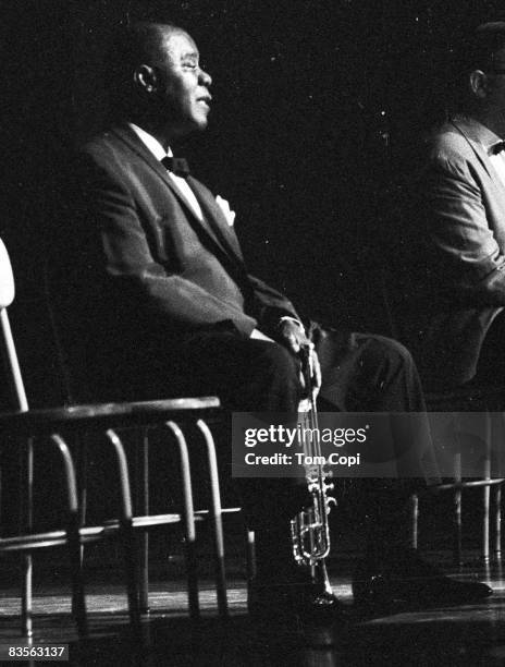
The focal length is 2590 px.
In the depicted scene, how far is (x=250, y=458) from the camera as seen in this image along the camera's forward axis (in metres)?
4.54

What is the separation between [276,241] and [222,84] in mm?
515

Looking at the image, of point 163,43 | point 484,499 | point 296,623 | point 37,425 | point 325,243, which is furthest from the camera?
point 325,243

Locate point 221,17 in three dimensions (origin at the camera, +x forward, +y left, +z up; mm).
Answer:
(8000, 96, 973)

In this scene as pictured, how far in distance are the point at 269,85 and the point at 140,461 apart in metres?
2.79

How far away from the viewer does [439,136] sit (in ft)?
20.9

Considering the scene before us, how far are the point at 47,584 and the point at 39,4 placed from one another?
2290mm

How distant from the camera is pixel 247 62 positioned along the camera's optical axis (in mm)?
8023

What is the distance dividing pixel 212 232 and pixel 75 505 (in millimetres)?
1763

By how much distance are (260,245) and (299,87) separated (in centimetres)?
51

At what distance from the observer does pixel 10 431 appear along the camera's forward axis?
368 centimetres

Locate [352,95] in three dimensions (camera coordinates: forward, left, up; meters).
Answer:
(7.97, -0.31, 0.73)

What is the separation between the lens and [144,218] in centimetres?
505

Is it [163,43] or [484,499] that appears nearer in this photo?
[163,43]

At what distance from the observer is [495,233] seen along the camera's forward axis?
20.6ft

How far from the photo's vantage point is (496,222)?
20.7 ft

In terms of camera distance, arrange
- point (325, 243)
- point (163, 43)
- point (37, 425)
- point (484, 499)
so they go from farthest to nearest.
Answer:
point (325, 243) > point (484, 499) > point (163, 43) > point (37, 425)

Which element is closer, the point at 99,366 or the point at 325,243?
the point at 99,366

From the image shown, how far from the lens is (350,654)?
3662 mm

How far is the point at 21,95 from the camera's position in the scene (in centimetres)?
788

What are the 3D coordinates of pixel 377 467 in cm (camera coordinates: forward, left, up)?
(497, -24, -26)

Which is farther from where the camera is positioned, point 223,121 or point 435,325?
point 223,121

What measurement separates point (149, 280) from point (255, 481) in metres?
0.47
